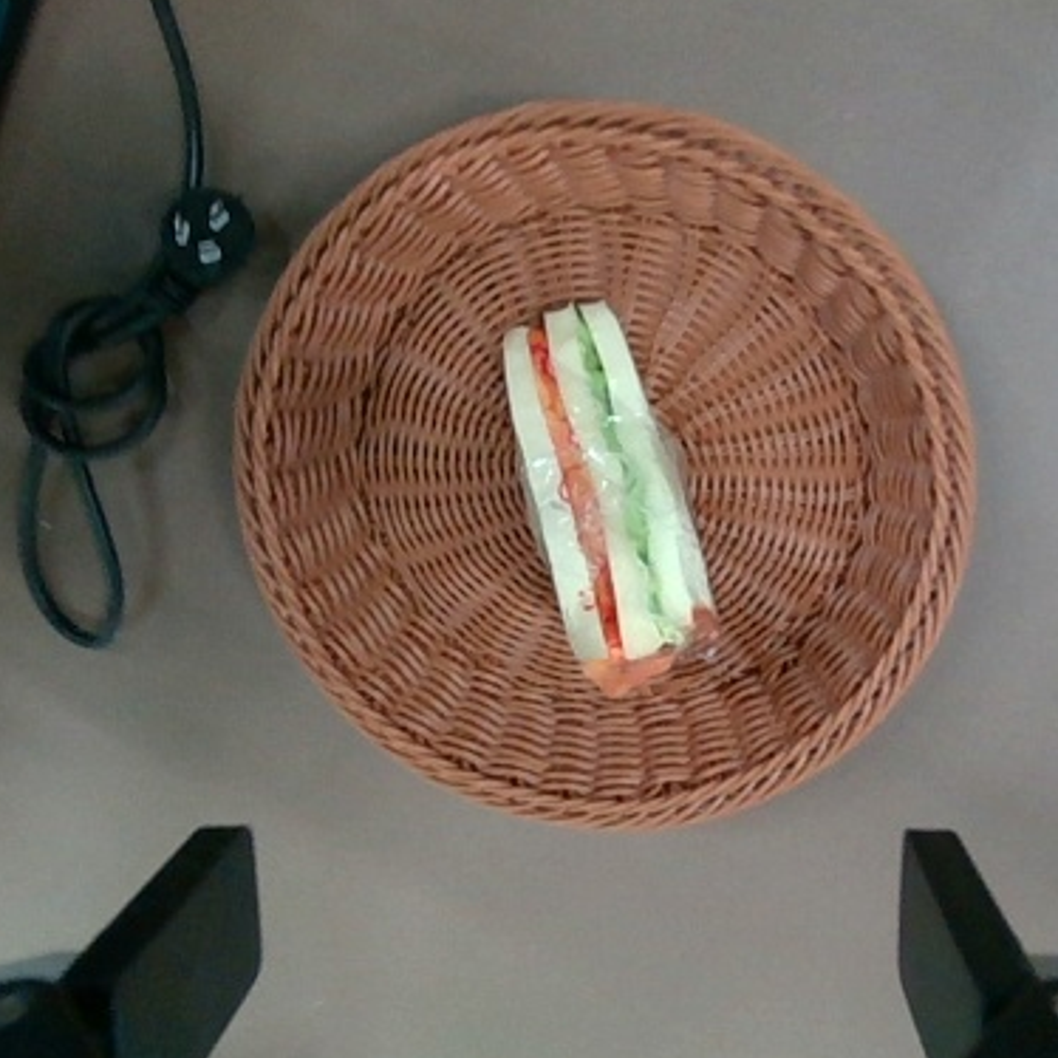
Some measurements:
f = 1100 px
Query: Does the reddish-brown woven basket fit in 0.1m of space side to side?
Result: Nope
